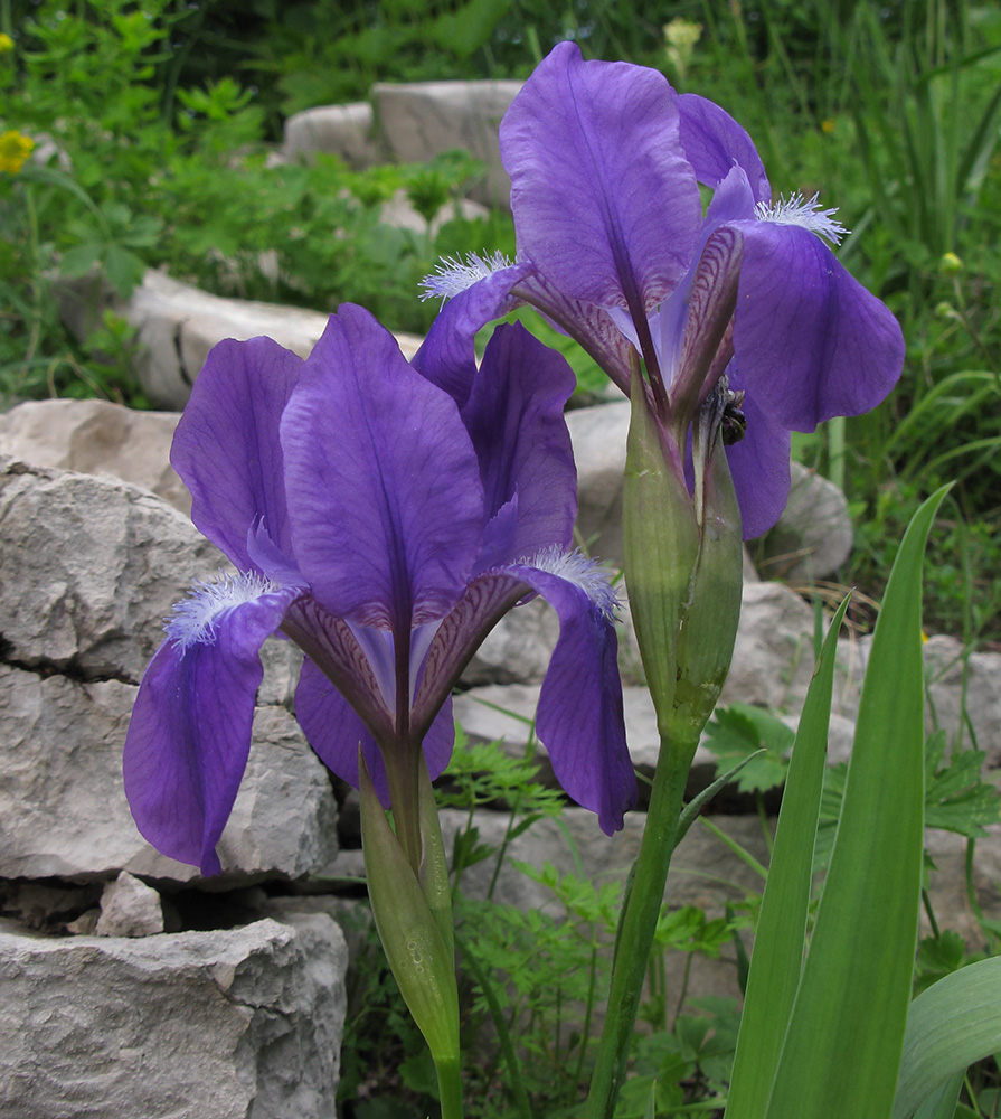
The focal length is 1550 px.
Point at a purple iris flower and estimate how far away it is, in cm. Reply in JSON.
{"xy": [370, 573], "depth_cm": 22.8}
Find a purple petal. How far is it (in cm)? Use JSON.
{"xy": [379, 481], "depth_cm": 22.5}
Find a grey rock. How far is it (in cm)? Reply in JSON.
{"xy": [191, 330], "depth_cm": 53.3}
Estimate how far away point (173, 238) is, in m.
0.623
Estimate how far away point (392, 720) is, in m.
0.242
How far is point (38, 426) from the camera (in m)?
0.419
